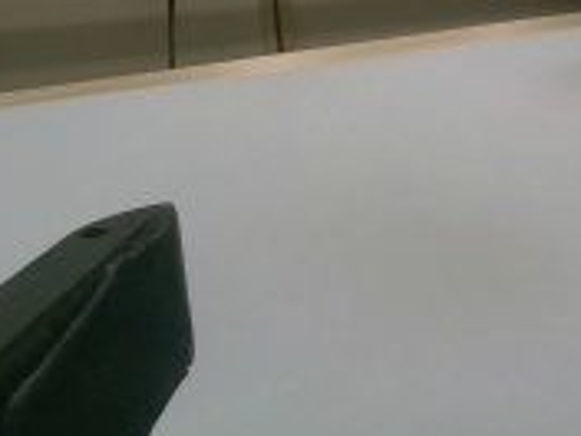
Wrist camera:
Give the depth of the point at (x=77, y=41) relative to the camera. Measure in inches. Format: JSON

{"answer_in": 58.7}

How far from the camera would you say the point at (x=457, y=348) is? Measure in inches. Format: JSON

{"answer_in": 9.1}

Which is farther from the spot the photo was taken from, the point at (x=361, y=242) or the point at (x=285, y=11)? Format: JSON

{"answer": "point at (x=285, y=11)"}

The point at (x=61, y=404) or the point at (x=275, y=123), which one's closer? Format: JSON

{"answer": "point at (x=61, y=404)"}

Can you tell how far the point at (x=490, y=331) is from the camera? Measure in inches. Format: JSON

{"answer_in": 9.2}

